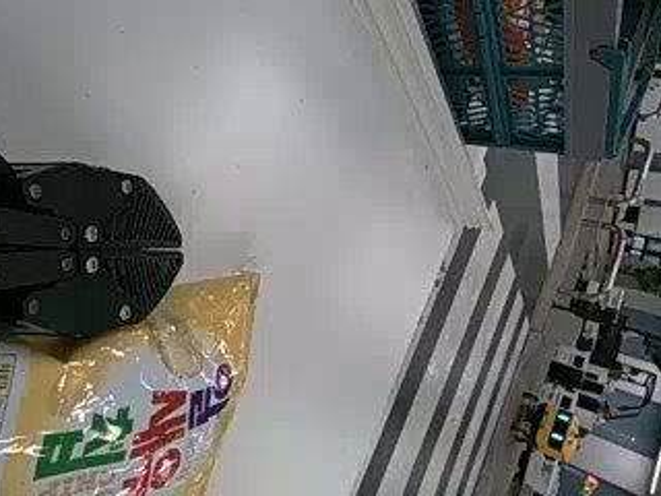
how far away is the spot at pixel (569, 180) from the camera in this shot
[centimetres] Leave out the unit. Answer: 572.7
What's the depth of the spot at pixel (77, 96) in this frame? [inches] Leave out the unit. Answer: 7.0
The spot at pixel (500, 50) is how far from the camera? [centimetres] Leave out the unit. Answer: 33.8
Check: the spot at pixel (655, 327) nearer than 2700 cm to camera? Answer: Yep.
